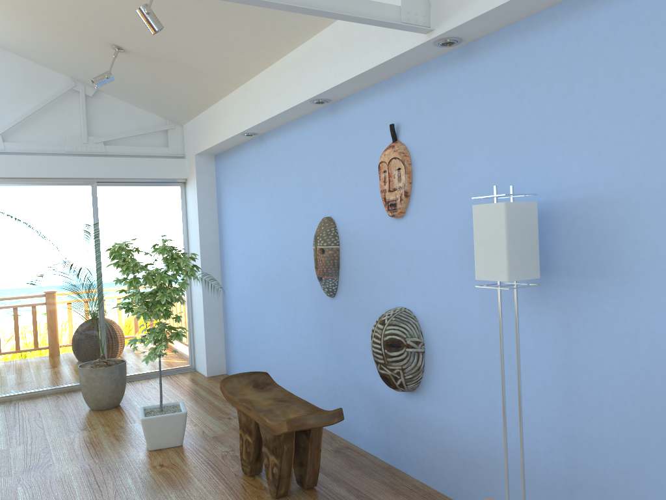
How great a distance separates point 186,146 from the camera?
19.4ft

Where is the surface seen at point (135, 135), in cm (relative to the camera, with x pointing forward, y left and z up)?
(575, 197, 114)

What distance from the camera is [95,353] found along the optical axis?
557 centimetres

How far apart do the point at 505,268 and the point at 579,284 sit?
0.29m

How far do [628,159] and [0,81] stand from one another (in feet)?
17.3

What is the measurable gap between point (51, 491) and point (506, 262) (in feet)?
9.16

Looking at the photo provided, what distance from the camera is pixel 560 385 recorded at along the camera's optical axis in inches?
90.2

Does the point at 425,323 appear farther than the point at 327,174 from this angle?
No

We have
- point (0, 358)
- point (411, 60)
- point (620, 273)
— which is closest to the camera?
point (620, 273)

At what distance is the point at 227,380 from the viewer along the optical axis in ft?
11.7

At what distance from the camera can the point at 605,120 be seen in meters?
2.06

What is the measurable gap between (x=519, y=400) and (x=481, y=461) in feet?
1.79

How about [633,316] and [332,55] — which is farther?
[332,55]

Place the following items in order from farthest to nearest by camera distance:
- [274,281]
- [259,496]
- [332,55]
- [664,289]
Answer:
1. [274,281]
2. [332,55]
3. [259,496]
4. [664,289]

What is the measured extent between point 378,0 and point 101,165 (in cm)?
363

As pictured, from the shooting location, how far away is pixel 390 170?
10.2 ft

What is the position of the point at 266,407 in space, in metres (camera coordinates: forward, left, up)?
(3.15, 0.36, -0.86)

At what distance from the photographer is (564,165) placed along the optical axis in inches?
87.5

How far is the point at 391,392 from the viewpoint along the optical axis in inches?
131

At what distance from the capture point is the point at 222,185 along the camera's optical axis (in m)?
5.61

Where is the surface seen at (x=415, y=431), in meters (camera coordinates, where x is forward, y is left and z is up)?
(3.14, -0.45, -0.99)

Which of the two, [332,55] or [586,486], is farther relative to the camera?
[332,55]

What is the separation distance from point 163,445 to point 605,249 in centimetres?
300
